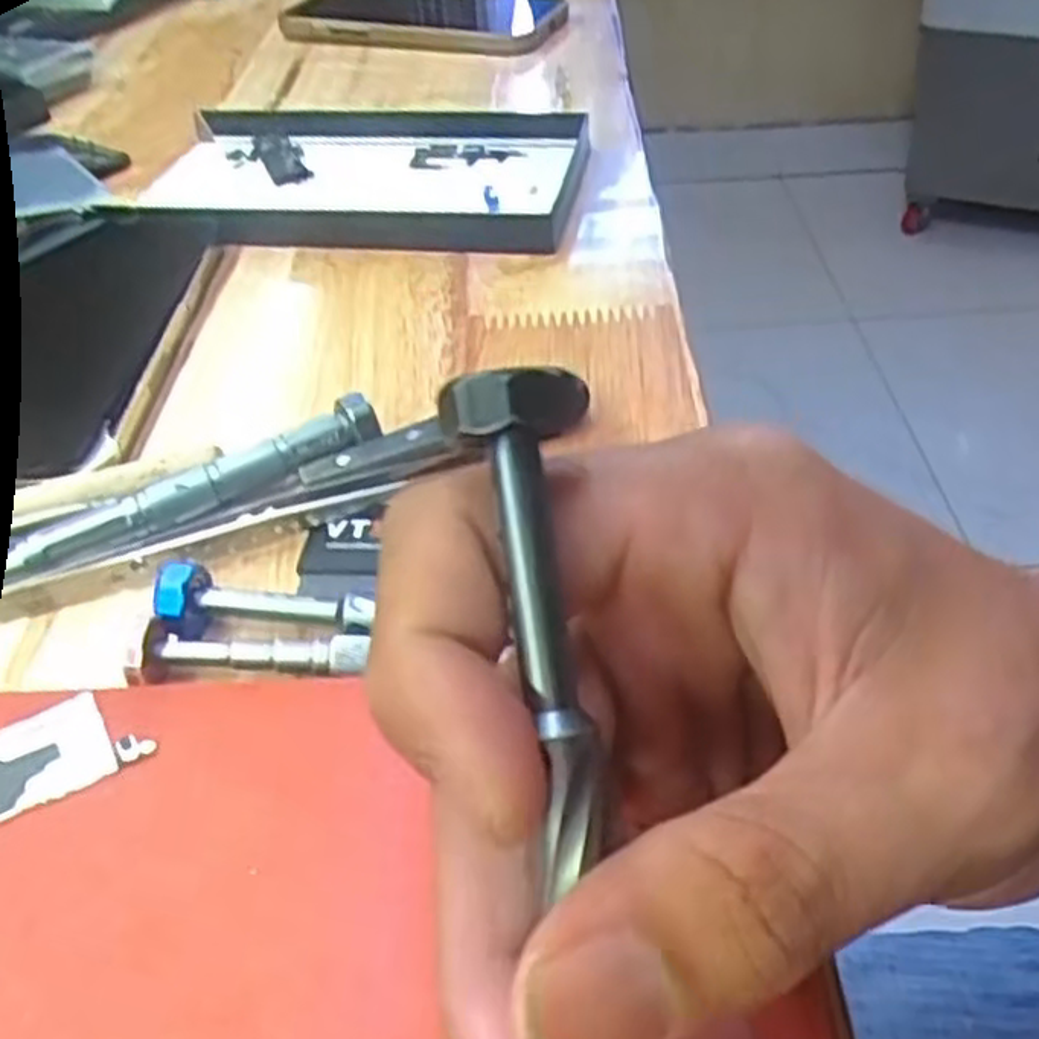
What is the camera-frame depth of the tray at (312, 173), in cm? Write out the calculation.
Opposite edges: (97, 207), (570, 219)
True span across the view ≈ 19.5 cm
Span in the image = √((570 − 97)² + (219 − 207)²) = 473 px
Focal length ≈ 1050 px
Depth = focal length × true span ÷ span in the image = 1050 × 19.5 ÷ 473 = 43.3 cm
